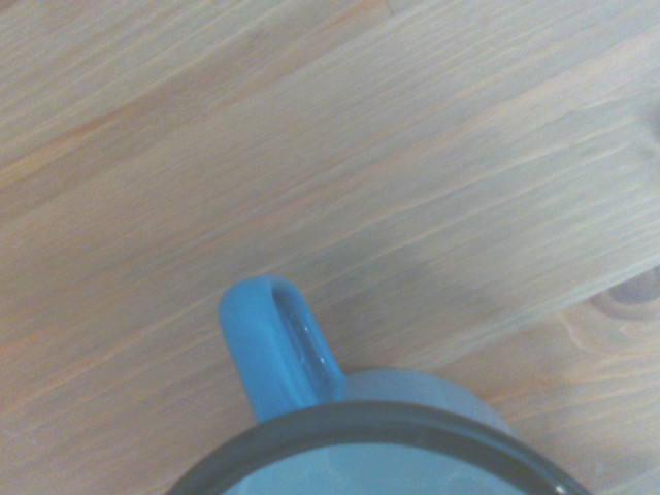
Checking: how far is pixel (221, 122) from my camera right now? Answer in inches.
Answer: 7.0 inches
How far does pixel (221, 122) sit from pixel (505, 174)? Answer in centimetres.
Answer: 8.0 centimetres
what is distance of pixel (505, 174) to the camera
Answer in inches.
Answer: 6.6 inches
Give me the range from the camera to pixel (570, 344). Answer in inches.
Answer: 6.5 inches
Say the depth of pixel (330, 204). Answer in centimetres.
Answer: 17.3 centimetres
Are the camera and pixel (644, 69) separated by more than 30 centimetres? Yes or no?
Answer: No
